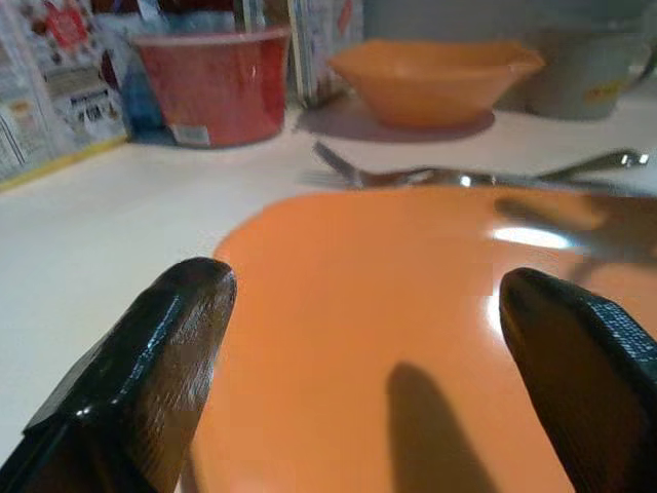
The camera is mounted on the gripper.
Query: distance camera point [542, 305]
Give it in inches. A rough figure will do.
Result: 3
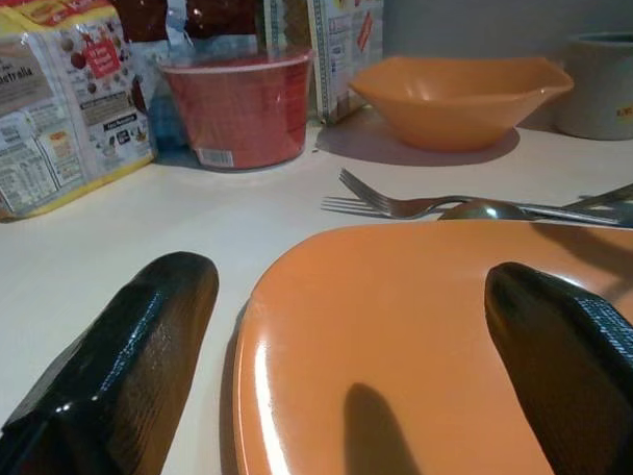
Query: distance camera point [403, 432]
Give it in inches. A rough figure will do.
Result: 5
